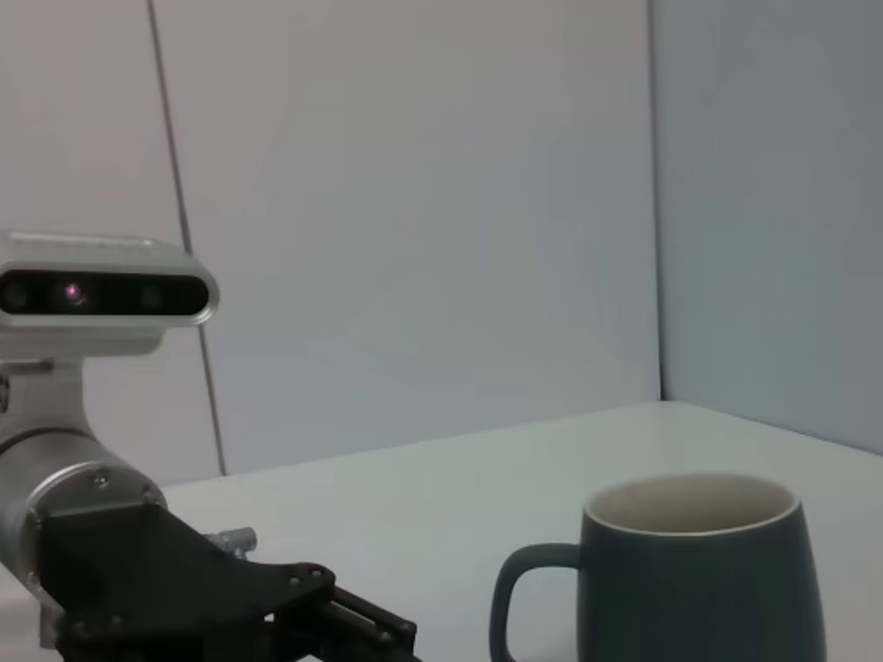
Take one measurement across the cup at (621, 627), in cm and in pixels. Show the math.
Actual size ≈ 12.5 cm
Edges: (489, 638), (821, 611)
Size in pixels = sqrt((821 - 489)^2 + (638 - 611)^2) = 333 px
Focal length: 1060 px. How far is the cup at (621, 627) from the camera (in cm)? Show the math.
Distance from the camera = focal length * actual size / size in pixels = 1060 * 12.5 / 333 = 39.8 cm
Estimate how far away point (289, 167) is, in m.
0.80
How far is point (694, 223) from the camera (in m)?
0.90
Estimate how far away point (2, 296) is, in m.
0.36
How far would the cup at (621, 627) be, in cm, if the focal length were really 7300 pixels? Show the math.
Distance from the camera = focal length * actual size / size in pixels = 7300 * 12.5 / 333 = 274.0 cm
